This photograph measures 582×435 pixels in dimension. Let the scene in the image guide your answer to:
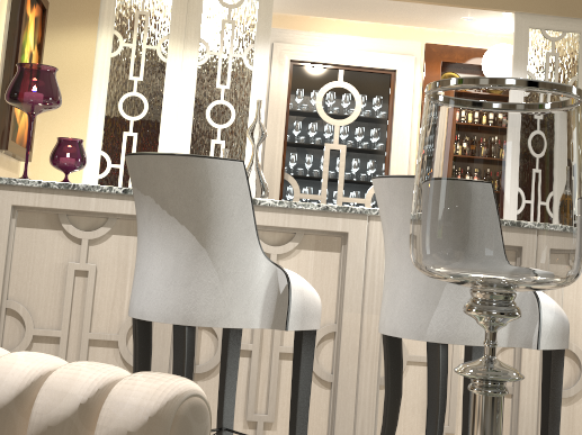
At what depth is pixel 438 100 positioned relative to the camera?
1431 mm

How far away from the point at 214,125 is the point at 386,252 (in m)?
2.07

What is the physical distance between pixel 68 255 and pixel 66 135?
159cm

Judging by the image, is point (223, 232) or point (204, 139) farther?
point (204, 139)

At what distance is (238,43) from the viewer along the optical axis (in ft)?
15.1

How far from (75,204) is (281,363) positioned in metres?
0.79

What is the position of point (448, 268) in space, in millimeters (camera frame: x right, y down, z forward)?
(217, 69, 1391)

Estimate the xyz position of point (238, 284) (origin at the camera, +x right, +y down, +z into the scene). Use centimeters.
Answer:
(-13, 16, 245)

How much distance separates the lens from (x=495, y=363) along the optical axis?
1.46 meters

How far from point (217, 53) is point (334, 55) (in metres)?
1.70

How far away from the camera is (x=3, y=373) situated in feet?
4.75

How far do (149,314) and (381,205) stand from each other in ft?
2.18

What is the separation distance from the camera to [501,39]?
631 cm

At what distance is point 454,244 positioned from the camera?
138 centimetres

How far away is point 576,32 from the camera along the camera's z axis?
15.6 ft

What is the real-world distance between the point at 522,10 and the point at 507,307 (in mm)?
3569

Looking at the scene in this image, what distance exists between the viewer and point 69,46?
449 centimetres

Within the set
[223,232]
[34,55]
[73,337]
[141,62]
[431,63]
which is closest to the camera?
[223,232]

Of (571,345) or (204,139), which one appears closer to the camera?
(571,345)

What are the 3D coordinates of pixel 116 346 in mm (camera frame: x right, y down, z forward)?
(-520, 383, 3022)

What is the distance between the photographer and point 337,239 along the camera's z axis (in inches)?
122

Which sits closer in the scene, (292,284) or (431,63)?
(292,284)

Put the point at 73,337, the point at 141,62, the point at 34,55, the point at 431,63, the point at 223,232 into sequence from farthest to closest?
the point at 431,63 → the point at 141,62 → the point at 34,55 → the point at 73,337 → the point at 223,232
